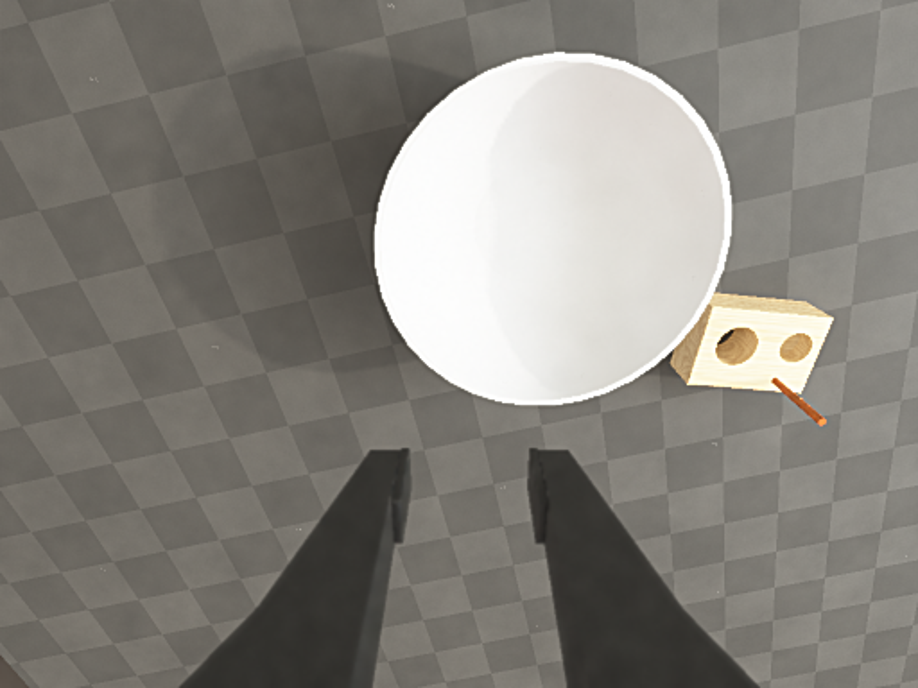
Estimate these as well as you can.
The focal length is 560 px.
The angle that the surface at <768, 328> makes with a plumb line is 90°.
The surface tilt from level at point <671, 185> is 56°.
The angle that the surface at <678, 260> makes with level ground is 61°.
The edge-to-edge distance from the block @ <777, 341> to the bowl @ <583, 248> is 0.033 meters.
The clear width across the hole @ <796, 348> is 0.020 meters.
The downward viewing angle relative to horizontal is 64°.
